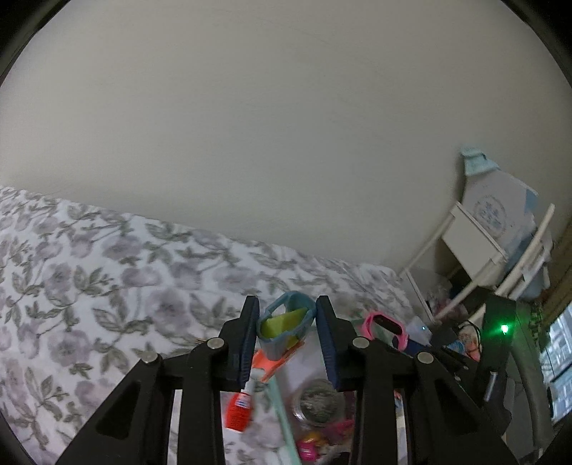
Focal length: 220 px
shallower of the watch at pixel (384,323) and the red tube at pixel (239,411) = the red tube
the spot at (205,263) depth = 359mm
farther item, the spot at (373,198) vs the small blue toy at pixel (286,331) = the spot at (373,198)
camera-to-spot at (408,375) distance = 60mm
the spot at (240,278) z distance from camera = 364mm
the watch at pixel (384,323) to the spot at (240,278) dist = 238mm
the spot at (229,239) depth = 422mm
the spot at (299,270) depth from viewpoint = 439mm
